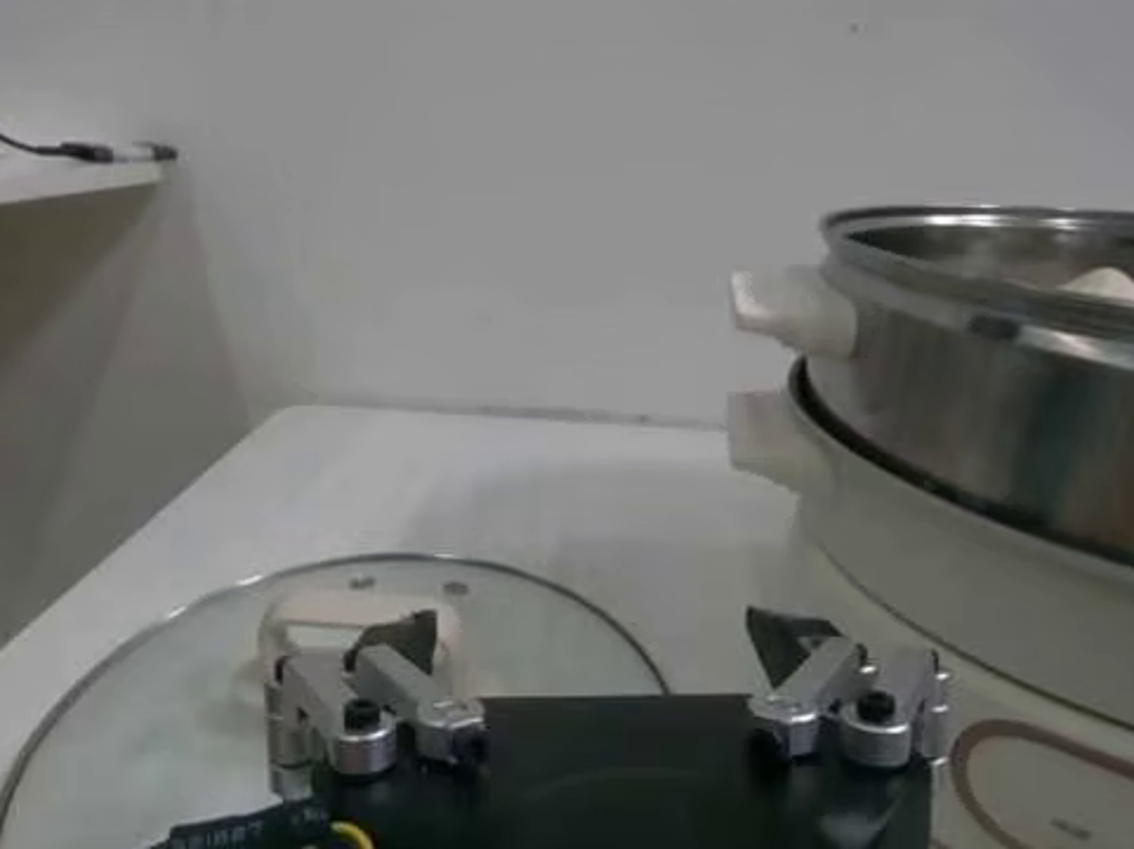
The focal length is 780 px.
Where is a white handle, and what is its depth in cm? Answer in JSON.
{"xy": [790, 307], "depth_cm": 29.9}
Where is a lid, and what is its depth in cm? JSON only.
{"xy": [140, 760], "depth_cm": 33.0}
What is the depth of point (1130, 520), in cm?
21.8
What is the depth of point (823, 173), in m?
0.602
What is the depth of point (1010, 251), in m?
0.401
